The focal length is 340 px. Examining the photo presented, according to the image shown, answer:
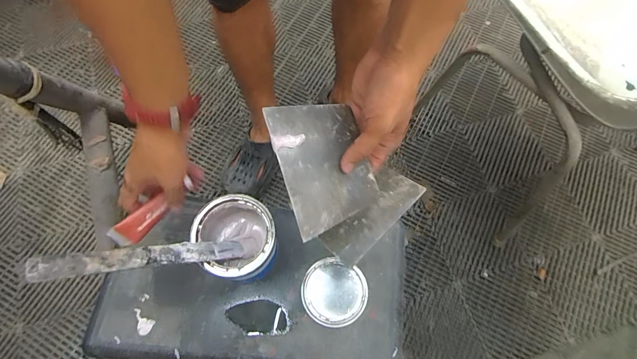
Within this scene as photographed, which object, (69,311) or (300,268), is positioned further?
(69,311)

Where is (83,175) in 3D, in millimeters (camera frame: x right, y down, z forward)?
(-626, -10, 900)

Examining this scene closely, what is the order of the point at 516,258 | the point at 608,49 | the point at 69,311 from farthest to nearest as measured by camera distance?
the point at 516,258
the point at 69,311
the point at 608,49

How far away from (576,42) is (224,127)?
82.9 cm

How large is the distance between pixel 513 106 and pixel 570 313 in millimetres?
593

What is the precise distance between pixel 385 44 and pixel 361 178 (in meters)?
0.141

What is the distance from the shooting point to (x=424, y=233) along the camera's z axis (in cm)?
89.0

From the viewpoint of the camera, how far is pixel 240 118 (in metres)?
0.985

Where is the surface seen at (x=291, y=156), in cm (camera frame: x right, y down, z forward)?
(-2.9, -2.4, 36.0)

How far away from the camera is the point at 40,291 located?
78.8 cm

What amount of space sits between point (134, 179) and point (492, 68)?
107.0 cm

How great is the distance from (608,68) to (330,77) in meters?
0.668

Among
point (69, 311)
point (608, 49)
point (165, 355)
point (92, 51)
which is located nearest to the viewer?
point (165, 355)

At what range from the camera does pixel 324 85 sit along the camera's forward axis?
41.03 inches

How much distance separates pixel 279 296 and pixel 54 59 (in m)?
1.045

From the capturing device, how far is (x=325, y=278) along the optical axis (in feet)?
1.714

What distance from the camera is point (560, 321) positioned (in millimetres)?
793

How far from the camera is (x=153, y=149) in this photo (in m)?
0.383

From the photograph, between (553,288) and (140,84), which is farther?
(553,288)

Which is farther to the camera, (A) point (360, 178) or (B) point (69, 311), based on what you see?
(B) point (69, 311)

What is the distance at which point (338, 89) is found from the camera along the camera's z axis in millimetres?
868

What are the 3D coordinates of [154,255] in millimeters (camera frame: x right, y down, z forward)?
(-180, 83, 371)

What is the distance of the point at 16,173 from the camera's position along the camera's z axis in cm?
89.3
